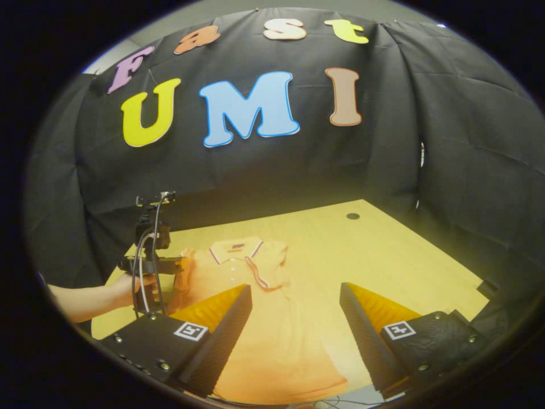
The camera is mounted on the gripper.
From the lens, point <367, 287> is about 314 millimetres away.
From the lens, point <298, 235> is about 573 millimetres away.
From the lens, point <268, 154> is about 632 millimetres away.
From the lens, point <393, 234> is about 466 millimetres away.
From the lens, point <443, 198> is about 468 millimetres away.
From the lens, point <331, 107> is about 560 millimetres away.
